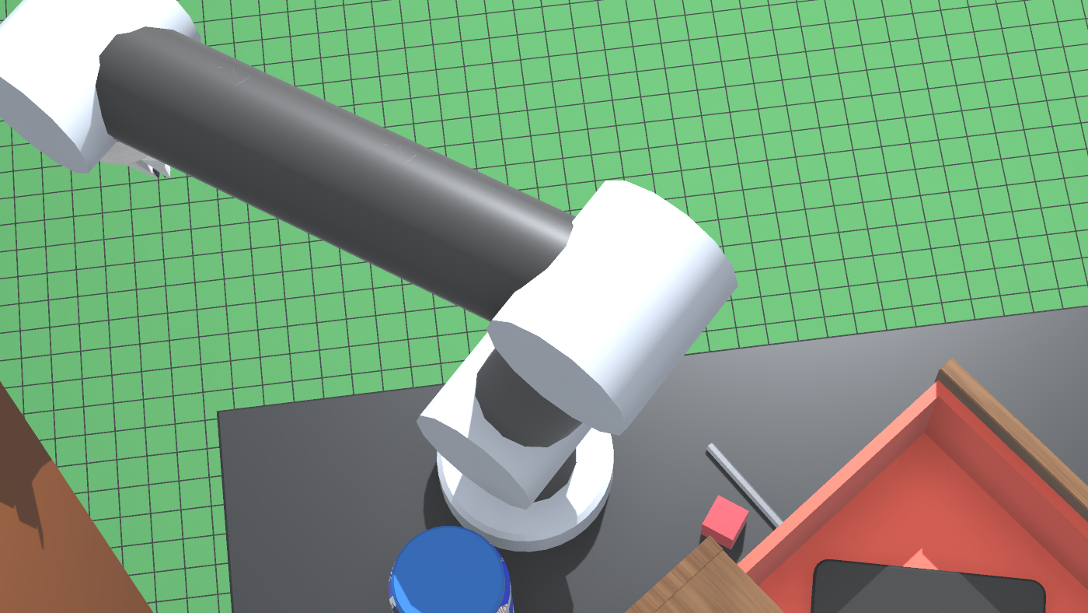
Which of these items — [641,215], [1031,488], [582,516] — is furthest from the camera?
[582,516]

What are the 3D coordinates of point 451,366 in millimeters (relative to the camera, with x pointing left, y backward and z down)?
(103, -2680, 66)

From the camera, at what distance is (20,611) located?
1706 millimetres

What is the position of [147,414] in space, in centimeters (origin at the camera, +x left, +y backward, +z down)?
(43.7, -266.6, 11.9)

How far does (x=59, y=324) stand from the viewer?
270.8cm

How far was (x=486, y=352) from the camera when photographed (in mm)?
1629

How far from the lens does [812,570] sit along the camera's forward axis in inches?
64.10

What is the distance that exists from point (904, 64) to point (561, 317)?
1.575m

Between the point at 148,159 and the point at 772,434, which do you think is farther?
the point at 772,434

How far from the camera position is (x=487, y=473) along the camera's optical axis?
1.637m

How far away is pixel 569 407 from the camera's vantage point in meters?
1.383

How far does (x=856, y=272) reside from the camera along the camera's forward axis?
8.900ft

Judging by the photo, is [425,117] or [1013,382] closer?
[1013,382]

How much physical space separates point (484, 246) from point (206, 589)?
1322mm

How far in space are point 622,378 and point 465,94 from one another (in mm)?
1519

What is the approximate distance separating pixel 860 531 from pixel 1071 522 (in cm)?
14.8

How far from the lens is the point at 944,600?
161.0cm

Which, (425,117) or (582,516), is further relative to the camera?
(425,117)

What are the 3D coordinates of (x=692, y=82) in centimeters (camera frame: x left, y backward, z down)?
(-17.3, -280.6, -26.0)

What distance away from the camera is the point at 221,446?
180.1 centimetres

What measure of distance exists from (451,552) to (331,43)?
4.214ft

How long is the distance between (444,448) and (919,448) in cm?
32.6

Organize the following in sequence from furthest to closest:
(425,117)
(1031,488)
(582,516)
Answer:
(425,117) → (582,516) → (1031,488)
